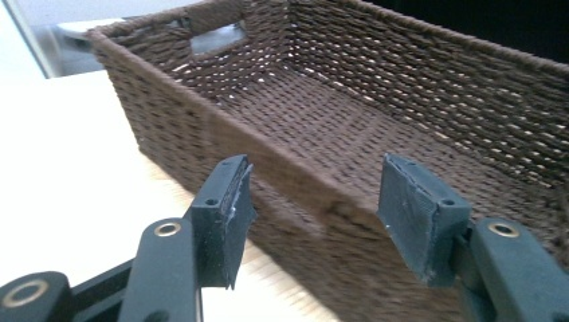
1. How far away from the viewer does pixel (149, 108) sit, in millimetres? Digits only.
236
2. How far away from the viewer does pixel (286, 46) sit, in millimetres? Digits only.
424
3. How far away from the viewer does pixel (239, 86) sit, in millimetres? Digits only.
382
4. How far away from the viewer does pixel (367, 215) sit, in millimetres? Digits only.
132
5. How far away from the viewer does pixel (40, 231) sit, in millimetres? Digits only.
230
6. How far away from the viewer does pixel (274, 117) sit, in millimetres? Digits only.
353
